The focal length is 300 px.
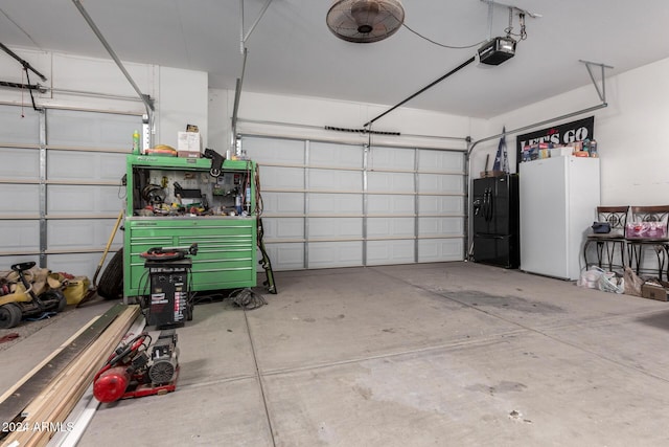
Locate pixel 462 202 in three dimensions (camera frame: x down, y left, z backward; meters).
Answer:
(-0.48, -2.92, -6.78)

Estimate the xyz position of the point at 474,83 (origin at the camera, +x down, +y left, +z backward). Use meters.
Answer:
(-2.34, -2.33, -4.96)

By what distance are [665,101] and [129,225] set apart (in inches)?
278

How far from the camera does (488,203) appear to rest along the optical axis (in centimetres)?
593

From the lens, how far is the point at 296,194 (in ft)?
18.3

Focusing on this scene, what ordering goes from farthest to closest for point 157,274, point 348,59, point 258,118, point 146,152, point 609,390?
point 258,118 > point 348,59 > point 146,152 > point 157,274 > point 609,390

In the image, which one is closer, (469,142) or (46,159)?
(46,159)

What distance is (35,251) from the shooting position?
4.04 meters

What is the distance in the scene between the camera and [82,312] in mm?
3176

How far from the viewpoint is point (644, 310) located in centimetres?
321

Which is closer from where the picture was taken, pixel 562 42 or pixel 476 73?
pixel 562 42

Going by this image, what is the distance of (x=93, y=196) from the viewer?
14.0 feet

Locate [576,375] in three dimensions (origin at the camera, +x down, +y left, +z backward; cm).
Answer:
(96, -153, -188)

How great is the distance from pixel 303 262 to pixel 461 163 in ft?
13.8

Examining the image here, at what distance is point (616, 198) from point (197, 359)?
20.1 feet

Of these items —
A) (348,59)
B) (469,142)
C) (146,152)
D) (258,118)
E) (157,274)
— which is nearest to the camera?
(157,274)

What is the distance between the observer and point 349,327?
2740mm

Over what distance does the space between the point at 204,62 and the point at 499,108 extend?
18.5 ft

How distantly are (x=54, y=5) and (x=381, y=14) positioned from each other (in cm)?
352

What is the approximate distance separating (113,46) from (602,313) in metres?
6.58

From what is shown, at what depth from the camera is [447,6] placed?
308 centimetres

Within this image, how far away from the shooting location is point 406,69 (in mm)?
4496

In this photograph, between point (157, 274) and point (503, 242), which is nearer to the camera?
point (157, 274)
